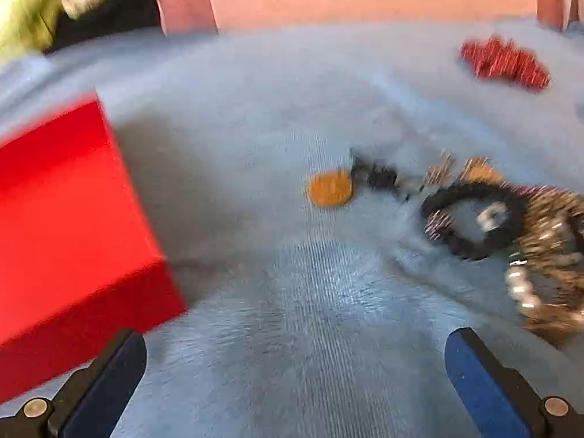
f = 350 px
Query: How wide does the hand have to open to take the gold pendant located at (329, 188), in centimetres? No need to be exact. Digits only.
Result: 3
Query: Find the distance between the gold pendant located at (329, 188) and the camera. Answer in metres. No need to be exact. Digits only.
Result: 0.20
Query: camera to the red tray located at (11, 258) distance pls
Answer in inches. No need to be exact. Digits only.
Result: 7
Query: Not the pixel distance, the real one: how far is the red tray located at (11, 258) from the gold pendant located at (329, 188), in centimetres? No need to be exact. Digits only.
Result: 21
